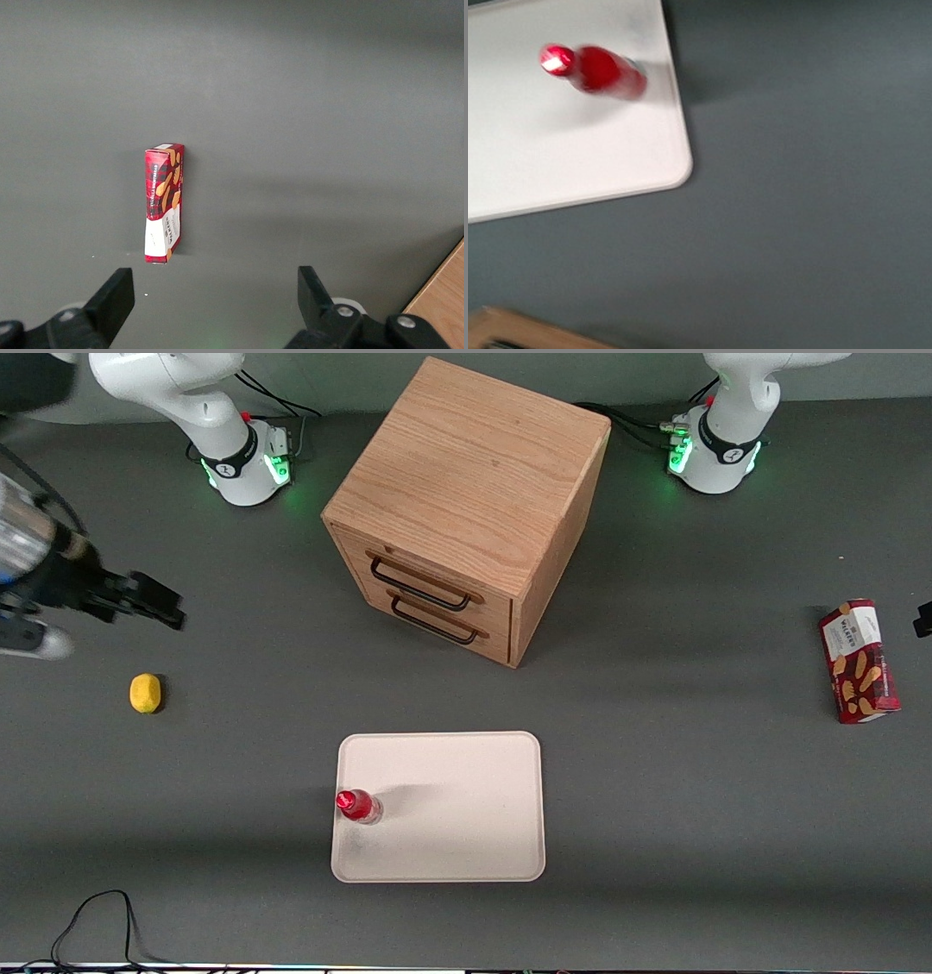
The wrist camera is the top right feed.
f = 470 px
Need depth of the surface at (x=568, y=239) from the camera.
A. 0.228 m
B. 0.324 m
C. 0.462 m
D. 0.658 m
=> D
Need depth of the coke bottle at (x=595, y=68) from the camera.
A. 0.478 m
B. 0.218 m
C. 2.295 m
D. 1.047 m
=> A
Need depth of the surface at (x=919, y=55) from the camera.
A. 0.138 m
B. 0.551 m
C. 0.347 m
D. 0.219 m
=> B
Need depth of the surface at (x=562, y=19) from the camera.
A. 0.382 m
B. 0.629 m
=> B
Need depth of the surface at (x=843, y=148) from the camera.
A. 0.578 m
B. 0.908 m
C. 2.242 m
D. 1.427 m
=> A
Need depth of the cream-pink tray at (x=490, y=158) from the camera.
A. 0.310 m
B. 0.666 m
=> B
